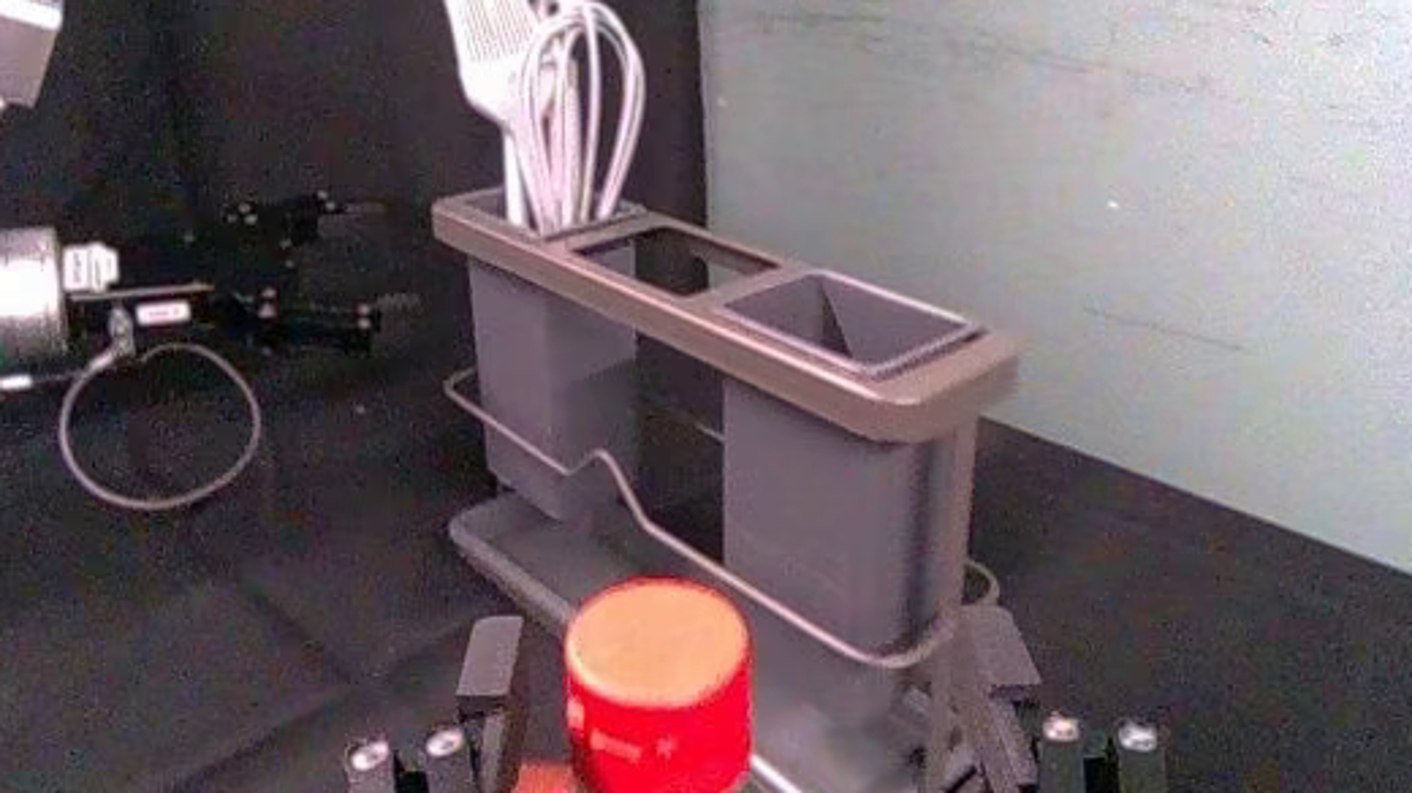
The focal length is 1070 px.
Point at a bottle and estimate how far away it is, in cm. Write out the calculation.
Position in the image: (655, 650)
Edge pixels: (572, 737), (748, 735)
Span in the image = √((748 − 572)² + (737 − 735)²) = 176 px
Real span ≈ 2.6 cm
Distance = focal length × real span ÷ span in the image = 1070 × 2.6 ÷ 176 = 15.8 cm
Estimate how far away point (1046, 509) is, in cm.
50.0
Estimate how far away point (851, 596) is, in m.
0.304
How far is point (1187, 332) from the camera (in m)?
0.791
